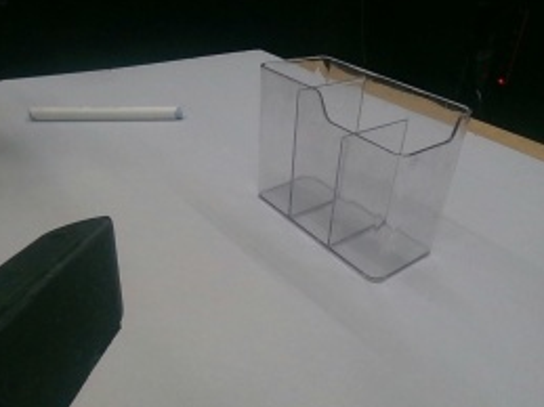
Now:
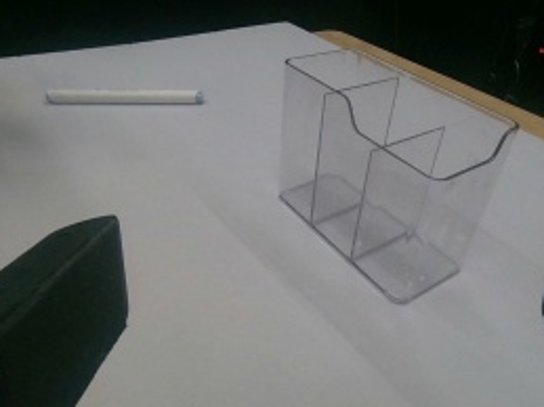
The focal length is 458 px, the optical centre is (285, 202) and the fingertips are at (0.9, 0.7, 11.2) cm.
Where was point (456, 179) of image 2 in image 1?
[420, 155]
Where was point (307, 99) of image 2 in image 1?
[283, 97]
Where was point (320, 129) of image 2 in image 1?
[295, 123]
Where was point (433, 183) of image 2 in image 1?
[401, 160]
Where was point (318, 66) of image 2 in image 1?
[292, 68]
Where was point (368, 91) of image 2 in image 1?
[339, 88]
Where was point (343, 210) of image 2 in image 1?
[319, 206]
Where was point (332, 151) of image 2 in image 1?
[306, 153]
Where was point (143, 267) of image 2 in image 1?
[132, 262]
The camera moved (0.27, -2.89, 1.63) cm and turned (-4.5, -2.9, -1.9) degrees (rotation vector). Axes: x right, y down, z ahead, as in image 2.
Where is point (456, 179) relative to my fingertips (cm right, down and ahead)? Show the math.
In image 1: (420, 155)
Lens distortion: small
With the camera's turn undone = (420, 155) rotated by (4.5, 2.9, 1.9) degrees = (449, 122)
Disparity in y = 122 - 179 = -57 px
Pixels from centre = 122 - 202 = -80 px
Depth = (focal length × move down - pixels from centre × move ahead) / disparity = (458 × (-2.89) - (-80) × 1.63) / (-57) = (-1323.62 - (-130.4)) / (-57) = -1193.22 / (-57) = 20.9 cm
Right of the camera = (x - centre x) × depth / focal length = (456 - 285) × 20.9 / 458 = 7.8 cm
Down from the camera = (y - centre y) × depth / focal length = (179 - 202) × 20.9 / 458 = -1.0 cm
Offset = (right, down, depth) - fingertips = (7.8, -1.0, 20.9) - (0.9, 0.7, 11.2) = (6.9, -1.7, 9.7) cm
Is that point where the fingertips would close? no
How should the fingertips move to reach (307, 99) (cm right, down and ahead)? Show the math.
In image 1: (283, 97)
Lens distortion: small
With the camera's turn undone = (283, 97) rotated by (4.5, 2.9, 1.9) degrees = (311, 59)
Disparity in y = 59 - 99 = -40 px
Pixels from centre = 59 - 202 = -143 px
Depth = (focal length × move down - pixels from centre × move ahead) / disparity = (458 × (-2.89) - (-143) × 1.63) / (-40) = (-1323.62 - (-233.09)) / (-40) = -1090.53 / (-40) = 27.3 cm
Right of the camera = (x - centre x) × depth / focal length = (307 - 285) × 27.3 / 458 = 1.3 cm
Down from the camera = (y - centre y) × depth / focal length = (99 - 202) × 27.3 / 458 = -6.1 cm
Offset = (right, down, depth) - fingertips = (1.3, -6.1, 27.3) - (0.9, 0.7, 11.2) = (0.4, -6.8, 16.1) cm
Is that point where the fingertips would close? no
